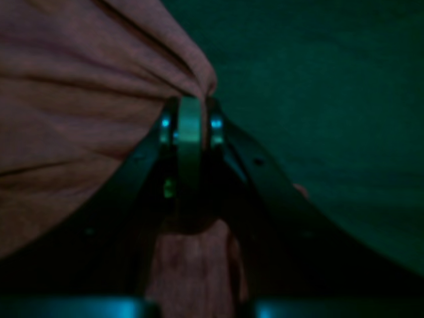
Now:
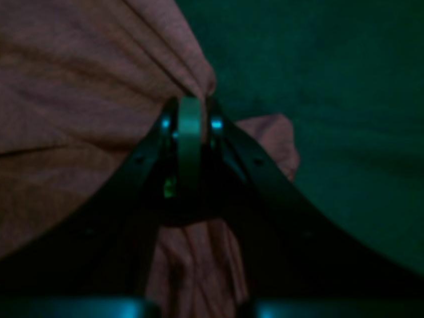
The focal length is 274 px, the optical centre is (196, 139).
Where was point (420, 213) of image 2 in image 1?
[405, 260]
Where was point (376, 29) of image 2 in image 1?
[355, 95]
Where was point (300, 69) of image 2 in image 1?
[287, 133]
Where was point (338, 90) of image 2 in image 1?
[322, 150]
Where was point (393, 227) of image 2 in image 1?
hidden
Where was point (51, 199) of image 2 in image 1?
hidden
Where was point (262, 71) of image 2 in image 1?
[253, 136]
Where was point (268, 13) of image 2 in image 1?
[256, 85]
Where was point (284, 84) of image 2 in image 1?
[273, 147]
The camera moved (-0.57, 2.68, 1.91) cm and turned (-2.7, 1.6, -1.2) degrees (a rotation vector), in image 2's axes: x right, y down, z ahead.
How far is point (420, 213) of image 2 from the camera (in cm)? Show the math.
Same point in image 1: (405, 260)
Lens distortion: small
Without the rotation = (405, 260) rotated by (2.7, -1.6, 1.2) degrees = (387, 247)
Parallax in y = 247 − 213 = 34 px
Pixels from centre = 247 − 139 = 108 px
Depth = (focal length × move down − pixels from centre × move ahead) / parallax = (274 × 2.68 − 108 × 1.91) / 34 = (734.32 − 206.28) / 34 = 528.04 / 34 = 15.5 cm
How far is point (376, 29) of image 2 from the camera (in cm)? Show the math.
Same point in image 1: (355, 95)
Lens distortion: small
Without the rotation = (355, 95) rotated by (2.7, -1.6, 1.2) degrees = (347, 86)
Parallax in y = 86 − 29 = 57 px
Pixels from centre = 86 − 139 = -53 px
Depth = (focal length × move down − pixels from centre × move ahead) / parallax = (274 × 2.68 − (-53) × 1.91) / 57 = (734.32 − (-101.23)) / 57 = 835.55 / 57 = 14.7 cm
